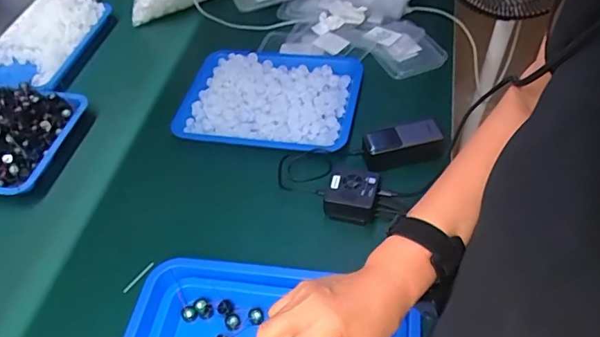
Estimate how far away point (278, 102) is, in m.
0.844
